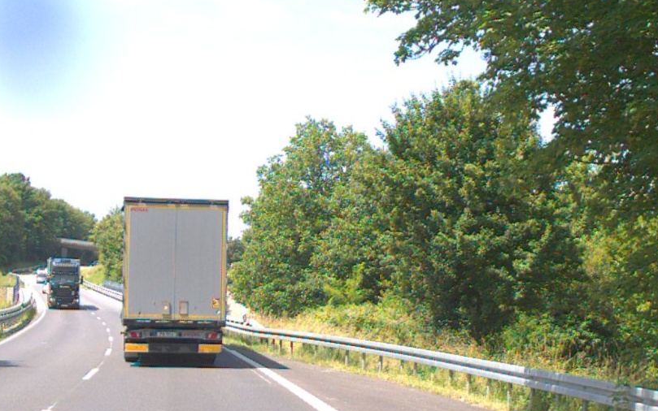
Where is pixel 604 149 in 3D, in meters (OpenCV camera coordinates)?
(3.97, -0.75, 19.23)

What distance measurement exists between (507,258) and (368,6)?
58.5 ft

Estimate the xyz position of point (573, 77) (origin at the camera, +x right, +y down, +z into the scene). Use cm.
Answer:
(326, -163, 1795)

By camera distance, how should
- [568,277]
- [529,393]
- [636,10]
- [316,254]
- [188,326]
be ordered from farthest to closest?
[316,254] → [568,277] → [188,326] → [529,393] → [636,10]

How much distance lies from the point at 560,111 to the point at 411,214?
19994mm

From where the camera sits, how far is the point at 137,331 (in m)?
31.0

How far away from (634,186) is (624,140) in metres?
0.69

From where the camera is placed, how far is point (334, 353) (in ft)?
118

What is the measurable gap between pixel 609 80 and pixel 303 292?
5910 centimetres

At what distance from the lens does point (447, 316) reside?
38298 millimetres

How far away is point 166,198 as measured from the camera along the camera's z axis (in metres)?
31.4

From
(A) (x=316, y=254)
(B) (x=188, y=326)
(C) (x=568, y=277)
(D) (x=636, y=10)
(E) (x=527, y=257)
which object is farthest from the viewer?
(A) (x=316, y=254)

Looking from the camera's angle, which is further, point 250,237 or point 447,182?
point 250,237

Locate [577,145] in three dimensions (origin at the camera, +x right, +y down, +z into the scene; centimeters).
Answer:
(358, -81, 1927)

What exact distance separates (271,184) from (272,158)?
6.77 ft

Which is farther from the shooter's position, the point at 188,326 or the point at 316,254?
the point at 316,254

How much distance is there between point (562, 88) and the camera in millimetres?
18552

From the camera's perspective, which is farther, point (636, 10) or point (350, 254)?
point (350, 254)

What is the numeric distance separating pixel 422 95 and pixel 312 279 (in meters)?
35.0

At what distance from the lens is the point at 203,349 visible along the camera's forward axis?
1327 inches

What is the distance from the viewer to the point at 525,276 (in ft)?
119

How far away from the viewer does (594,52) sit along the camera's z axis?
17452 millimetres

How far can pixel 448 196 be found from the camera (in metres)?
37.5
